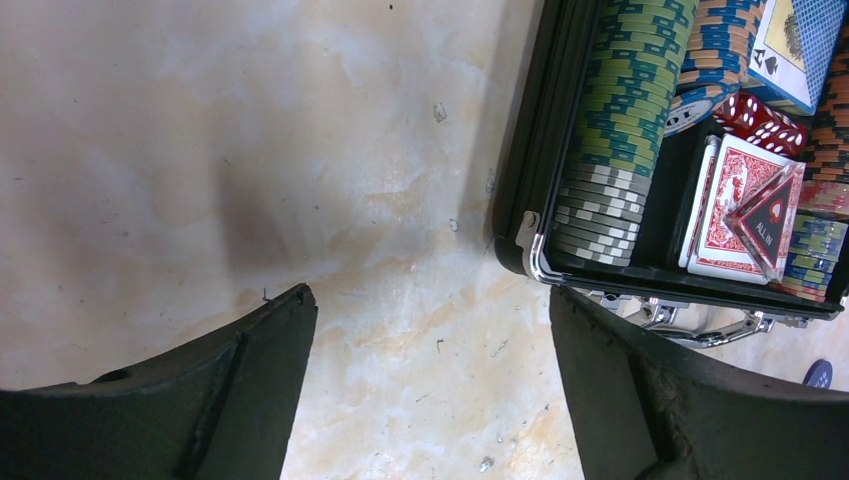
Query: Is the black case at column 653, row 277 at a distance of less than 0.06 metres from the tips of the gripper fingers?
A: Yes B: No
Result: B: No
